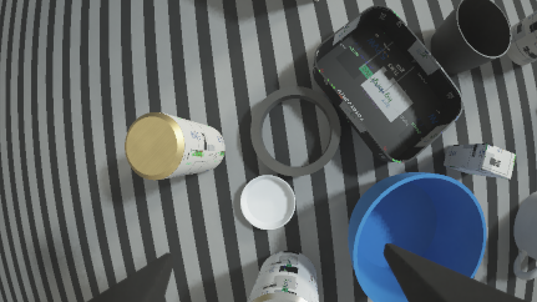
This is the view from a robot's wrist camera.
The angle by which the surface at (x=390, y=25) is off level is 90 deg.
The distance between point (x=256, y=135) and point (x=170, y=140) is 0.121 m.
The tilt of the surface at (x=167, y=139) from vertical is 90 deg.
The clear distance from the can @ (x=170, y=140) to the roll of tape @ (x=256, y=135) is 0.034 m.
